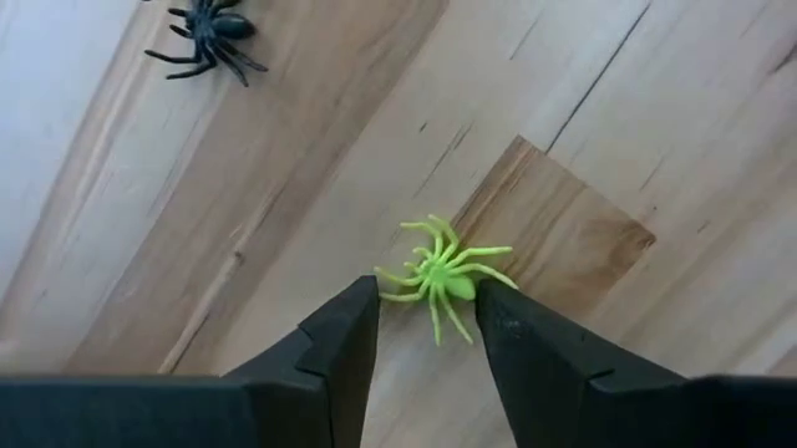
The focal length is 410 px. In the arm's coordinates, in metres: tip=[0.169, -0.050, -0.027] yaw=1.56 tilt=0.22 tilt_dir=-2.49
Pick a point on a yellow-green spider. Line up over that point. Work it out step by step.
Yellow-green spider: pixel (438, 276)
Going straight down, the gripper lands at: (438, 298)
Error right in the image ≈ 0.000 m
Error up in the image ≈ 0.009 m
Image right, in the arm's axes = (cos(yaw), sin(yaw)) = (cos(1.56), sin(1.56)) = (0.011, 1.000)
Image up, in the arm's axes = (-sin(yaw), cos(yaw)) = (-1.000, 0.011)
Move = error right · image right + error up · image up = 0.000 · (0.011, 1.000) + 0.009 · (-1.000, 0.011) = (-0.009, 0.000) m
Target = tip + move = (0.169, -0.050) + (-0.009, 0.000) = (0.160, -0.050) m
Distance to move = √((-0.009)² + 0.000²) = 0.009 m
Lined up before the move (within 0.02 m)? 0.009 < 0.02, so yes
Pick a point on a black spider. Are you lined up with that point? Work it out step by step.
Black spider: pixel (207, 35)
Going straight down, the gripper lands at: (438, 298)
Error right in the image ≈ -0.053 m
Error up in the image ≈ 0.066 m
Image right, in the arm's axes = (cos(yaw), sin(yaw)) = (cos(1.56), sin(1.56)) = (0.011, 1.000)
Image up, in the arm's axes = (-sin(yaw), cos(yaw)) = (-1.000, 0.011)
Move = error right · image right + error up · image up = -0.053 · (0.011, 1.000) + 0.066 · (-1.000, 0.011) = (-0.067, -0.052) m
Target = tip + move = (0.169, -0.050) + (-0.067, -0.052) = (0.102, -0.102) m
Distance to move = √((-0.067)² + (-0.052)²) = 0.085 m
Lined up (within 0.02 m)? 0.085 ≥ 0.02, so no
